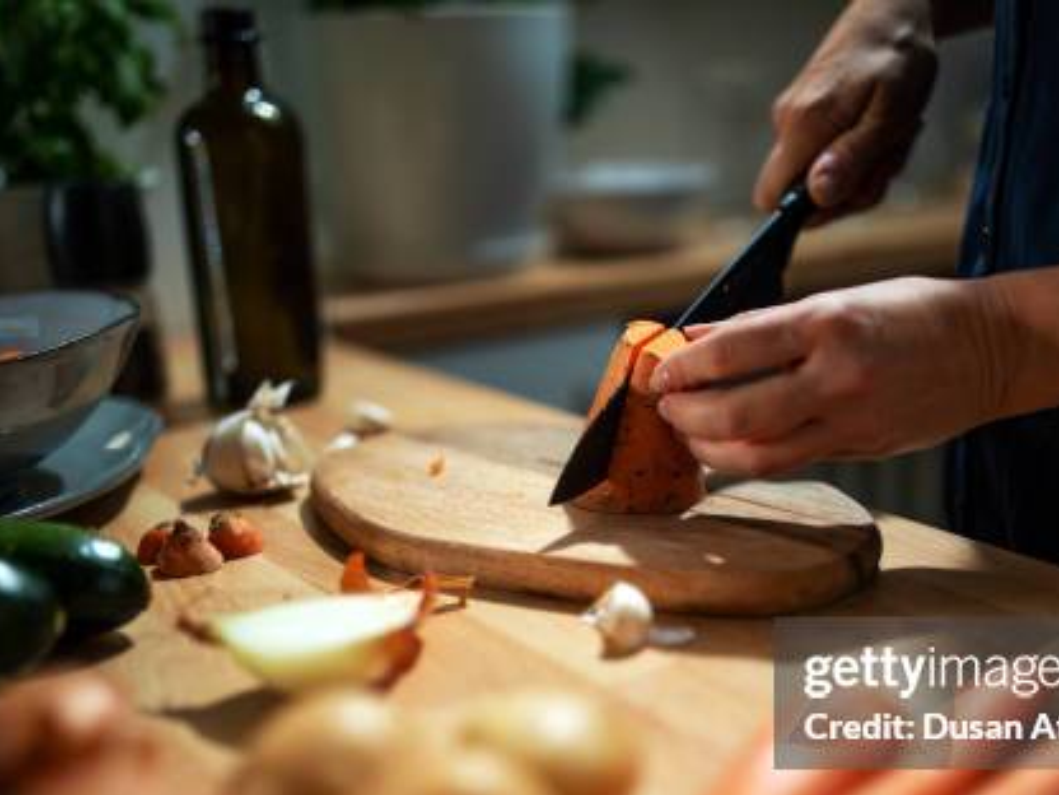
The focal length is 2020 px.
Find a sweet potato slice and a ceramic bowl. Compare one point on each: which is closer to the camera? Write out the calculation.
Sweet potato slice: pixel (645, 434), depth ≈ 95.1 cm
Ceramic bowl: pixel (630, 207), depth ≈ 169.9 cm
Compare the depths: 95.1 < 169.9
Answer: sweet potato slice
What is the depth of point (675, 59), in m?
2.028
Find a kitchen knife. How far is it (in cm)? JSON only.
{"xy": [708, 307], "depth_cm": 99.5}
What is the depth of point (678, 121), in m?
2.059
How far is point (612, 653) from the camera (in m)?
0.849
